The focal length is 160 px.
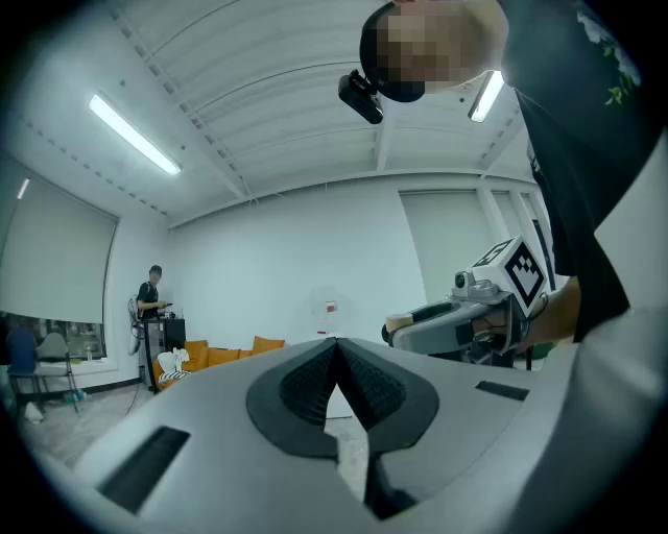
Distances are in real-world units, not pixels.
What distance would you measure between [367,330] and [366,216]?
1.478 metres

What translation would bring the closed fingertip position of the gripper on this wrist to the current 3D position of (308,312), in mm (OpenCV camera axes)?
(-334, 514, 1764)

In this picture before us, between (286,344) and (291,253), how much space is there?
117.7 cm

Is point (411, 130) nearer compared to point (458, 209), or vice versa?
point (411, 130)

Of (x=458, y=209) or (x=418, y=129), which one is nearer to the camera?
(x=418, y=129)

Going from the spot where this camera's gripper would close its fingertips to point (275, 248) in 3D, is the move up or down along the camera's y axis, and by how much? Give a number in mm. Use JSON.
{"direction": "up", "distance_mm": 297}

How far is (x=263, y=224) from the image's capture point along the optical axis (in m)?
2.217

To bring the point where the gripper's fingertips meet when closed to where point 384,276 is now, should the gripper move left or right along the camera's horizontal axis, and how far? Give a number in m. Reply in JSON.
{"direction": "right", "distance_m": 0.600}

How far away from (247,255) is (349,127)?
2157 millimetres

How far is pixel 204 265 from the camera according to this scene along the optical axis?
2.181 meters

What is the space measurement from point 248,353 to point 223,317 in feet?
2.278

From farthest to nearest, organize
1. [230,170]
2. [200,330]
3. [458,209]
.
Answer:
[458,209]
[200,330]
[230,170]

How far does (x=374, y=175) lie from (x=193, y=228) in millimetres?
3349

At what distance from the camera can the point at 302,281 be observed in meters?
1.969

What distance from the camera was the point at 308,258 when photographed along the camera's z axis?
2.030 meters

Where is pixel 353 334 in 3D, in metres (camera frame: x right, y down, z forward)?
(0.215, 0.805, 1.769)

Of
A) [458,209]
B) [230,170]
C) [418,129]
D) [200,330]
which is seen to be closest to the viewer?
[418,129]

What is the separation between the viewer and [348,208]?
2.142 meters

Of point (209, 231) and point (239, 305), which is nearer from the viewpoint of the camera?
point (239, 305)

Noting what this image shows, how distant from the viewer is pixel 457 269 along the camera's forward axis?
1.959 m

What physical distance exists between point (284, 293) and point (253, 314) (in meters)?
0.539

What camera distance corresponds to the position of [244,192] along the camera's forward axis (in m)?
2.111

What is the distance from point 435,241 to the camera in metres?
2.082

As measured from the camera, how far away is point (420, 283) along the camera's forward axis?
1828 mm

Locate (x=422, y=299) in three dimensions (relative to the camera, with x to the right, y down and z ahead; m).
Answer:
(1.073, 0.416, 1.782)

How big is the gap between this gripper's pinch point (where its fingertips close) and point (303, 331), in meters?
1.914

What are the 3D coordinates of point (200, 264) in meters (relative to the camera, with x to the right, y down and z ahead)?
(-2.260, -0.031, 2.193)
